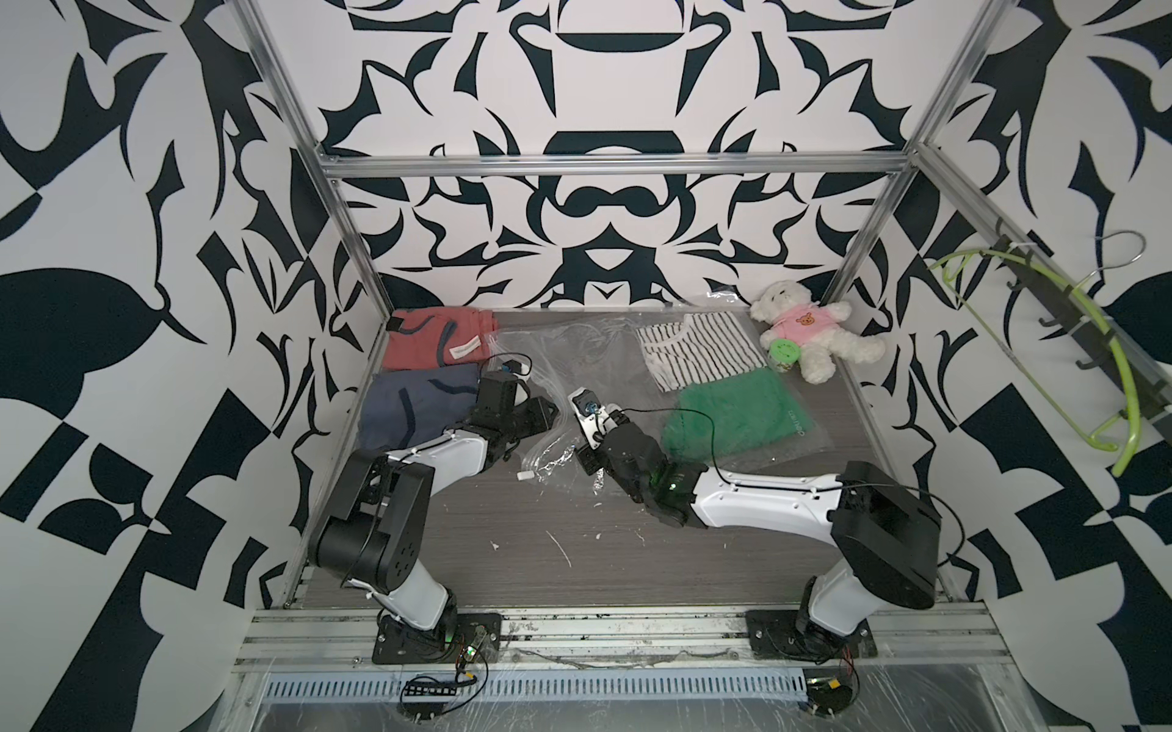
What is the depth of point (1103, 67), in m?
0.60
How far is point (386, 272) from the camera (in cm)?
116.6
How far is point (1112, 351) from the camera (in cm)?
55.6
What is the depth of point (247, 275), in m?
0.76
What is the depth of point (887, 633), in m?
0.77
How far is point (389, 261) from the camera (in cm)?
113.9
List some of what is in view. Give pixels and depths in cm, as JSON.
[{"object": "red tank top", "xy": [425, 338], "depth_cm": 113.0}, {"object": "black white striped shirt", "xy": [697, 348], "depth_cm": 112.8}, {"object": "white teddy bear pink shirt", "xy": [793, 314], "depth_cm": 111.7}, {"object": "white slotted cable duct", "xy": [723, 683], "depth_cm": 71.9}, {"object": "aluminium frame crossbar", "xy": [886, 160], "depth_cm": 93.6}, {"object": "green folded garment", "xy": [756, 411], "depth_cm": 100.7}]
